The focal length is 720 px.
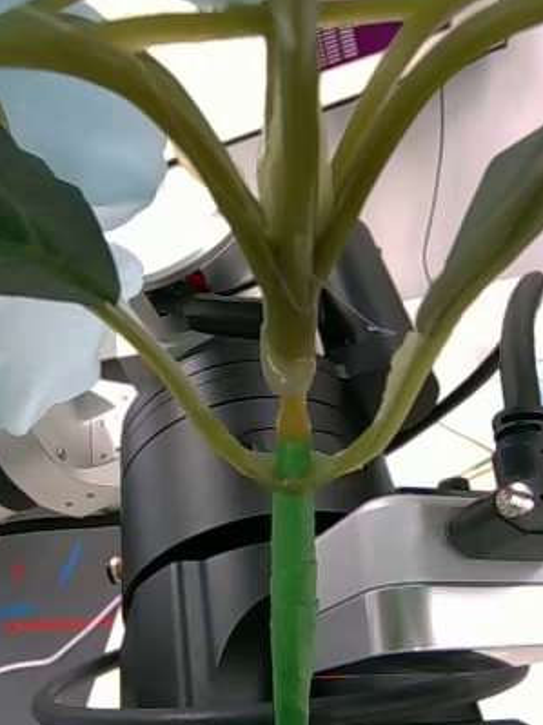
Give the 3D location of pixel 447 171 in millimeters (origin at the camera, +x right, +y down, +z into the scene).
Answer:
(489, -528, 2000)

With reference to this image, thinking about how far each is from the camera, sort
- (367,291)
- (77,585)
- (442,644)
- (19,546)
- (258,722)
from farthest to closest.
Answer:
(19,546), (77,585), (367,291), (258,722), (442,644)

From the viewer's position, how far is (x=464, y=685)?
14.3 centimetres

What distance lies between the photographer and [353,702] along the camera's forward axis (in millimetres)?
134

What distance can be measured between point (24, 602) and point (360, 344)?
69.86 inches

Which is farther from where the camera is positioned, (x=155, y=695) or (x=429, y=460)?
(x=429, y=460)

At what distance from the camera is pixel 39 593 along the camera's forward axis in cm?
179.1

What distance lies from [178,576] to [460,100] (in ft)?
6.384

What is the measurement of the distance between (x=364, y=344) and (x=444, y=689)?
0.429 feet

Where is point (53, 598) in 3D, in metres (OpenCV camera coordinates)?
(-0.546, 0.593, 1.764)

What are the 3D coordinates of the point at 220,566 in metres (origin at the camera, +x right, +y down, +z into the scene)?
(-0.012, 0.049, 0.171)

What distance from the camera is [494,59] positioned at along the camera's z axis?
1.843 meters

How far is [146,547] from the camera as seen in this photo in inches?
7.37

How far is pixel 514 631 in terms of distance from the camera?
10.2 centimetres

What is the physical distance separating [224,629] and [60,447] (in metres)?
0.154

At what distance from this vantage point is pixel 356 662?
10.7 cm

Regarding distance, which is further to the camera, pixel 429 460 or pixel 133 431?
pixel 429 460

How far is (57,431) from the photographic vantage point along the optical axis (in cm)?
29.1

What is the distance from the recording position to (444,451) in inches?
26.00

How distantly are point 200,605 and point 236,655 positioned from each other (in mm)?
15

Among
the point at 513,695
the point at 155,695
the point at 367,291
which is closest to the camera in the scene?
the point at 155,695

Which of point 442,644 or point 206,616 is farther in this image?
point 206,616

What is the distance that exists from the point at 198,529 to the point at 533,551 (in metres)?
0.097
